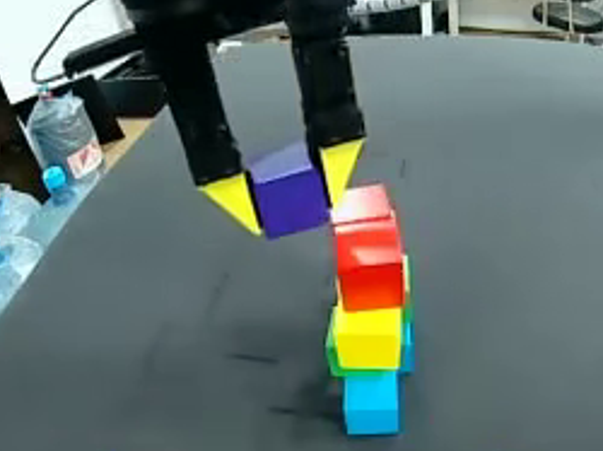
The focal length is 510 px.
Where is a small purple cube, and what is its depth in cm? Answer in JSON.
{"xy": [288, 184], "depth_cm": 21.8}
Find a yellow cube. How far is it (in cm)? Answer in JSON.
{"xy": [367, 336], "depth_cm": 24.1}
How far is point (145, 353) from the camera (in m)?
0.363
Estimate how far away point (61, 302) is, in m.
0.417
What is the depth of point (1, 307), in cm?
109.2
